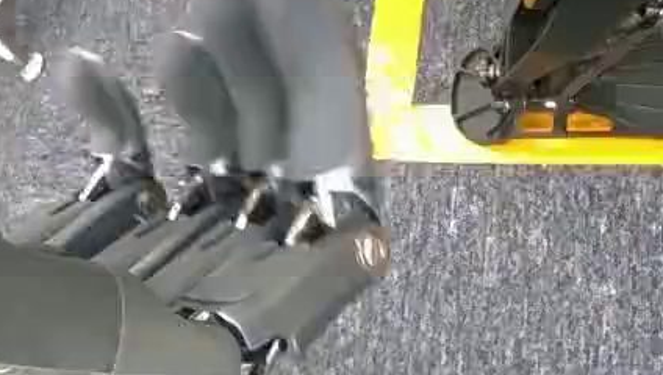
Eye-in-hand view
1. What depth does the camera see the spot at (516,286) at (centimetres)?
71.7
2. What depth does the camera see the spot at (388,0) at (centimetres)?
85.1
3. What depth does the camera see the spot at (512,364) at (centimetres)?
70.6
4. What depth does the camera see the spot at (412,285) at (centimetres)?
77.2
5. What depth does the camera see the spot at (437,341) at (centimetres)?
74.7
